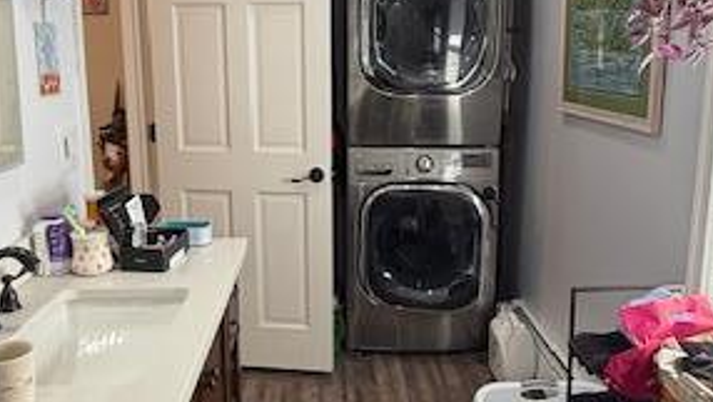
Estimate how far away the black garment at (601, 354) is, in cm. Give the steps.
Opposite edges: (571, 349), (629, 349)
Actual span ≈ 14.2 cm
Span in pixels = 629 - 571 = 58 px
Focal length ≈ 650 px
Distance = focal length * actual span / span in pixels = 650 * 14.2 / 58 = 159.1 cm
